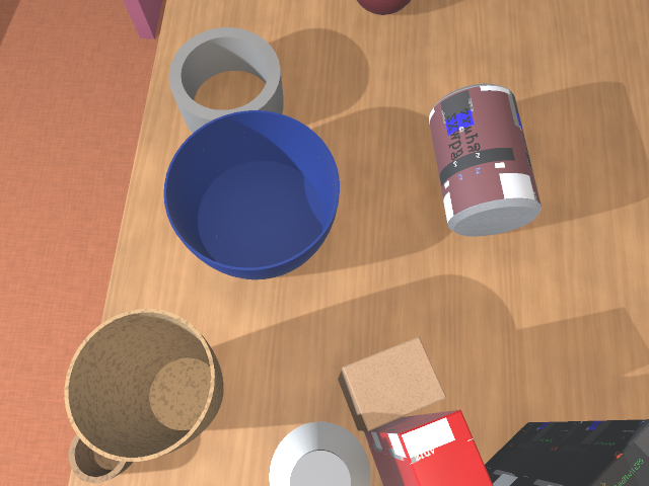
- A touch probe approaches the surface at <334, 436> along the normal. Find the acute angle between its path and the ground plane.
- Around 27°
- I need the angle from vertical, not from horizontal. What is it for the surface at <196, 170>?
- Around 11°
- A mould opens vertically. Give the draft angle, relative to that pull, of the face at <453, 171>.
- Around 30°
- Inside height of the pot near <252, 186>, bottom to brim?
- Around 0.063 m
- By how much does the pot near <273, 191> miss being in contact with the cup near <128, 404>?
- Around 0.052 m
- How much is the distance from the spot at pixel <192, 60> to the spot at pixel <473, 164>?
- Around 0.265 m
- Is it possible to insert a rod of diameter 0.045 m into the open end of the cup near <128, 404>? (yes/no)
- Yes
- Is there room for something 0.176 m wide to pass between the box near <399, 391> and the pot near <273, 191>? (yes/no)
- No
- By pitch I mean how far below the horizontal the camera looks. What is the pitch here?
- Around 71°
